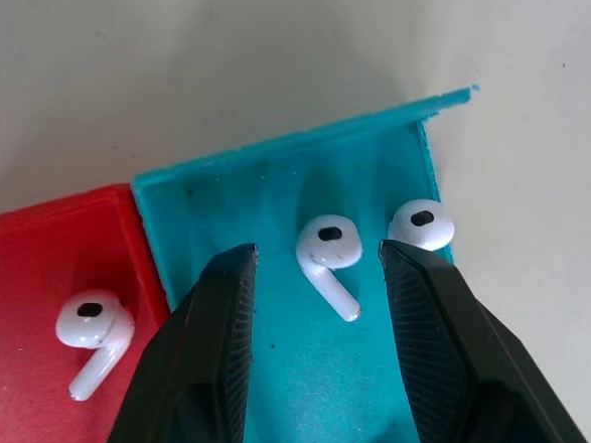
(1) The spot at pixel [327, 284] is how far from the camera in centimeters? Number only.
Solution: 11.1
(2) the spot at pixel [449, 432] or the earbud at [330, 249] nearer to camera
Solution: spot at pixel [449, 432]
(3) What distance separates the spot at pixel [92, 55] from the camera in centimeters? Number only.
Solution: 10.6
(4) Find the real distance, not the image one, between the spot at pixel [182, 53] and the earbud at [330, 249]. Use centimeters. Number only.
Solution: 6.7
